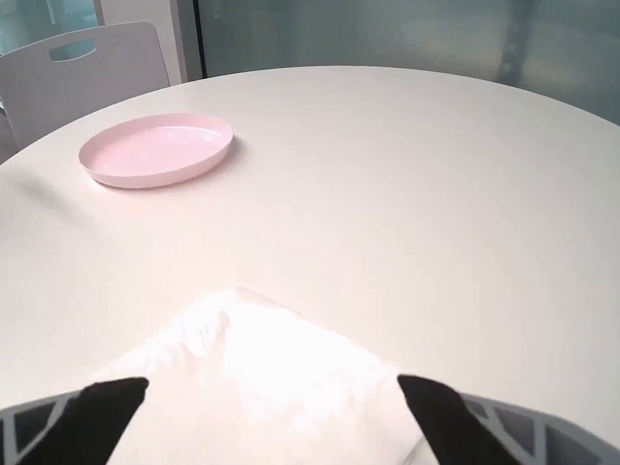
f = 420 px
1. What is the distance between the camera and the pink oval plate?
Approximately 20.6 in.
